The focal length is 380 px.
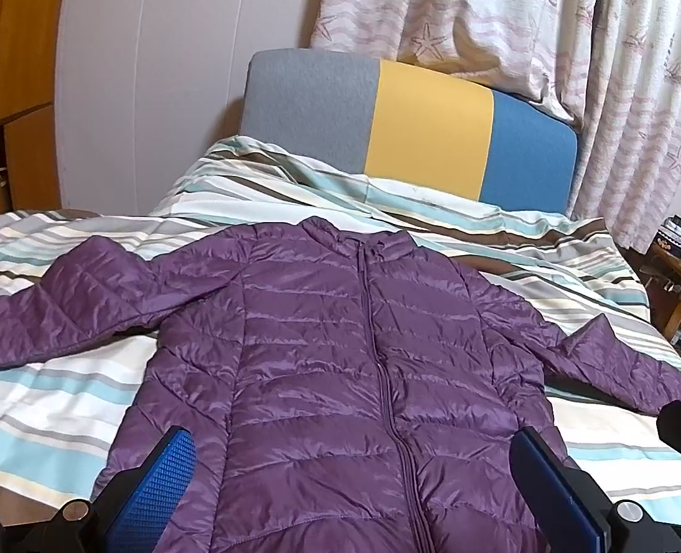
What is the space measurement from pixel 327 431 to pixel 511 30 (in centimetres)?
129.2

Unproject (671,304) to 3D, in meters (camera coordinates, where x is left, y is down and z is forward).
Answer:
(-1.548, 0.070, 1.305)

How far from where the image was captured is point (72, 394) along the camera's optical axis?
297mm

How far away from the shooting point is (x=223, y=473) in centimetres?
25.2

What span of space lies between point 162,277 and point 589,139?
1.43 meters

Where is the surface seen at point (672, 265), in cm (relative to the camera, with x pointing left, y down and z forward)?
(-147.5, -11.0, 124.7)

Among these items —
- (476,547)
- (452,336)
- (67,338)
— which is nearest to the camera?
(476,547)

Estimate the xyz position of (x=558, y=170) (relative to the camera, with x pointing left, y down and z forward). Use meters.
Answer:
(-0.762, -0.400, 1.174)

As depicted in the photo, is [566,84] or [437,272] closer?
[437,272]

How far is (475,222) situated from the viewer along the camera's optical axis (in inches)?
44.25

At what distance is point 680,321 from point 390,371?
1.66 m

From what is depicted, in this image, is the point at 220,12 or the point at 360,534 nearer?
the point at 360,534

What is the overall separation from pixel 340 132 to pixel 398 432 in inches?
37.09

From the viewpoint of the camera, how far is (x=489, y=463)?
0.30 metres

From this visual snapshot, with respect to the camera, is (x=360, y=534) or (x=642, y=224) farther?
(x=642, y=224)

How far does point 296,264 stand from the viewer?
20.44 inches

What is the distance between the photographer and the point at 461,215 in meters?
1.12

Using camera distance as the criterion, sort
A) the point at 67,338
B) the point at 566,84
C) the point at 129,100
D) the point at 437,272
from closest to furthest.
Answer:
the point at 67,338
the point at 437,272
the point at 566,84
the point at 129,100

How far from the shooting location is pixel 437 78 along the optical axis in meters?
1.08

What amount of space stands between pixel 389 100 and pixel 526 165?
0.50 m

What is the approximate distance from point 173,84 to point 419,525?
154.3 centimetres

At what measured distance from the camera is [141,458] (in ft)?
0.77

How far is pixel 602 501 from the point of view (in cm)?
6.0
